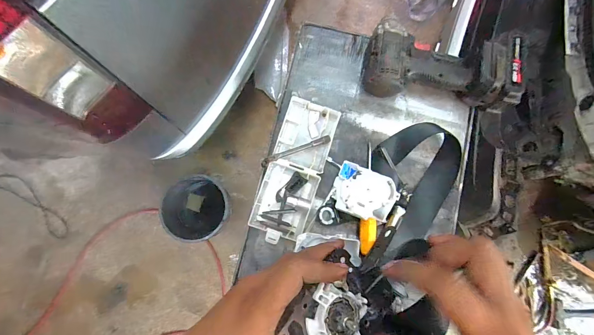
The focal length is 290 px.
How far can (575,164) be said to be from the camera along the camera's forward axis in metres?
0.79

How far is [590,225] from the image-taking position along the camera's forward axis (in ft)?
3.15

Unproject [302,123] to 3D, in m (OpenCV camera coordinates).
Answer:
(0.009, -0.073, 0.484)

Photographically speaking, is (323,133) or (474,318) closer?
(474,318)

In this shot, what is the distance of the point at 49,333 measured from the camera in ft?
4.29

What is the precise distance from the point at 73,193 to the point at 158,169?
0.41 m

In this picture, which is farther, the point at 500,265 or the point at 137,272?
the point at 137,272

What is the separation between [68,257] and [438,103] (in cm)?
158.2

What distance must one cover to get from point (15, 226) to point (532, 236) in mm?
2419

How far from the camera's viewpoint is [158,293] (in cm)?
130.0

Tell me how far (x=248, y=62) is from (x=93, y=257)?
1151mm

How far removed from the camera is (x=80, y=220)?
1.31 meters

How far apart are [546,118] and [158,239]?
1.50 m

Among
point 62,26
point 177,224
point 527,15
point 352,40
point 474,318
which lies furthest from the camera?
point 177,224

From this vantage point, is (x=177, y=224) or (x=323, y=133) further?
(x=177, y=224)

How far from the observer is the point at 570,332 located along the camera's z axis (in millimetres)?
1313

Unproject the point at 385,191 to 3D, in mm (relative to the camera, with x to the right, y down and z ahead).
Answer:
(131, 35, 428)

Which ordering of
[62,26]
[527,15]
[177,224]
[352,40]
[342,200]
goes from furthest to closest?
[177,224], [527,15], [62,26], [352,40], [342,200]

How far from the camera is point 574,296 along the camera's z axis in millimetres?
1317

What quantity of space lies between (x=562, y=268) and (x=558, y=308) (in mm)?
179

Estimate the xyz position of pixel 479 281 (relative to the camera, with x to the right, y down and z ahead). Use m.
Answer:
(0.127, 0.079, 0.200)

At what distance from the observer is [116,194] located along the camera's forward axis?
1296 millimetres

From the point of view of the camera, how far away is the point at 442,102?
49.8 centimetres
